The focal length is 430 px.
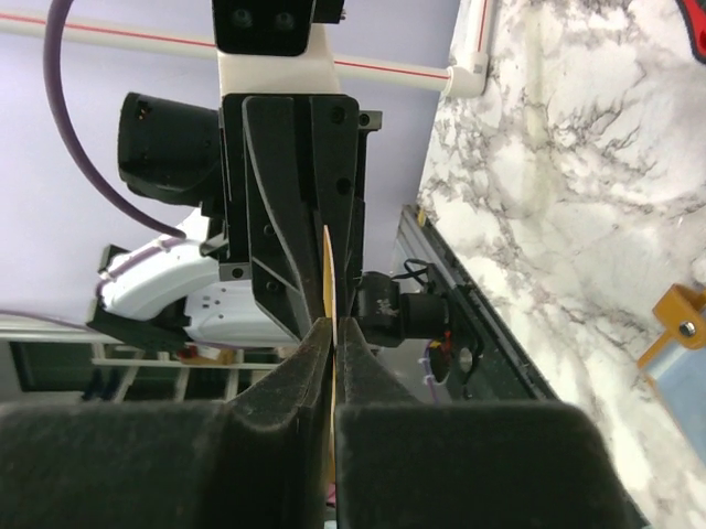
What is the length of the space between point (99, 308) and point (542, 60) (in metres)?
0.506

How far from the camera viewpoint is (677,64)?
0.892 ft

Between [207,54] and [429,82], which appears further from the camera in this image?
[429,82]

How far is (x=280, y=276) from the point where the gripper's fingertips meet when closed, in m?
0.059

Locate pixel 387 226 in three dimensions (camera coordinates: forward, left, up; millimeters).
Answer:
(844, -62, 79)

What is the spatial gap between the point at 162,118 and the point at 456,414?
272 millimetres

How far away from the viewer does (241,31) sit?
0.596 feet

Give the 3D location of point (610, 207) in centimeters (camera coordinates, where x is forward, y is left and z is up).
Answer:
(32.1, -19.0, 4.4)

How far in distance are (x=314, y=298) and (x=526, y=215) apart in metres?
0.323

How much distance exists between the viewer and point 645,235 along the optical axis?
28.9cm

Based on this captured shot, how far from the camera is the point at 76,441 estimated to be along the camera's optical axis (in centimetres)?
3.2

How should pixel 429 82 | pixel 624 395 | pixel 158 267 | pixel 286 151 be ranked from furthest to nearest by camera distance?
pixel 429 82, pixel 158 267, pixel 624 395, pixel 286 151

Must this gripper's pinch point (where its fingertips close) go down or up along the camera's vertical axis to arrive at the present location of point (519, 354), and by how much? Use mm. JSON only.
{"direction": "down", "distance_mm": 67}

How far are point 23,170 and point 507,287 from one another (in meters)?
0.771

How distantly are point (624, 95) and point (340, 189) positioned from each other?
0.254 meters

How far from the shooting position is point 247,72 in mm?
193

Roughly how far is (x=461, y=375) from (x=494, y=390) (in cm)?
7.2

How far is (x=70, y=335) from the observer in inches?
32.58

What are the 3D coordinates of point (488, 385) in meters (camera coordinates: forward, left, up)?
(0.481, -0.147, -0.132)

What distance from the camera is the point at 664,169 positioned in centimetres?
27.8

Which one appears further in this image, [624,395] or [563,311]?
[563,311]

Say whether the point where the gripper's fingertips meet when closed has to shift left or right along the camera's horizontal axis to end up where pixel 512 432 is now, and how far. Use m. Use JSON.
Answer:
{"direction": "right", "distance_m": 0.018}

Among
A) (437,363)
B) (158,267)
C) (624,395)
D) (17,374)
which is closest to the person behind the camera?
(624,395)

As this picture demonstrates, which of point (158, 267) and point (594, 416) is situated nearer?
point (594, 416)

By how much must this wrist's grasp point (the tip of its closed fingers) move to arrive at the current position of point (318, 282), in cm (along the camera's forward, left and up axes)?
(2.4, 0.9, 1.3)

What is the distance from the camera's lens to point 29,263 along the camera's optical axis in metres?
0.790

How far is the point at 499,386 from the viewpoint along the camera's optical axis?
18.19 inches
